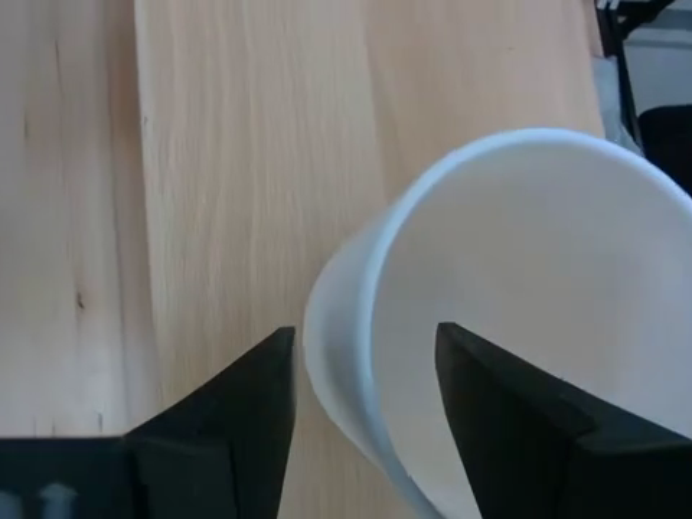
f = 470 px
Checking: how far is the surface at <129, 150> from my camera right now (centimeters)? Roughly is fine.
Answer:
30
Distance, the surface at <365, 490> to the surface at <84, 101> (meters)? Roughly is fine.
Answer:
0.29
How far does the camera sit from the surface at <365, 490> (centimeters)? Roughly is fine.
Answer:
16
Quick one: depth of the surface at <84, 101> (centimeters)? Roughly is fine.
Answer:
30
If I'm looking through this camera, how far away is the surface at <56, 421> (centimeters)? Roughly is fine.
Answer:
27
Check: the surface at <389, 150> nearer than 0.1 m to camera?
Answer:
no
